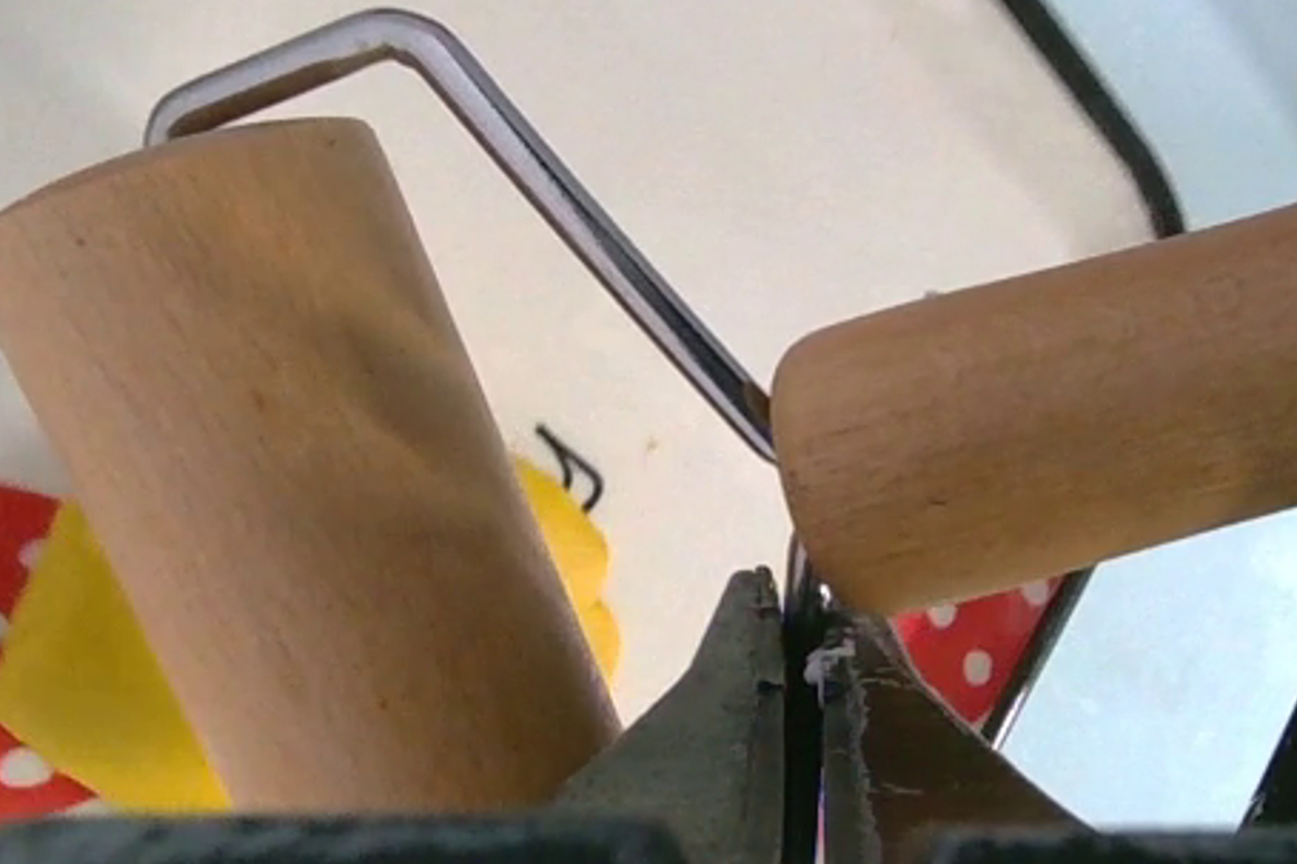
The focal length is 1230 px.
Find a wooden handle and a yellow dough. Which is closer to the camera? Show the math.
Wooden handle: pixel (209, 292), depth ≈ 10.1 cm
Yellow dough: pixel (75, 691), depth ≈ 15.7 cm
Comparison: 10.1 < 15.7
Closer to the camera: wooden handle
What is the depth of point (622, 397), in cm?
20.6
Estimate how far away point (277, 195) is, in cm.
10.5
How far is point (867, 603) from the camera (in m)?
0.11
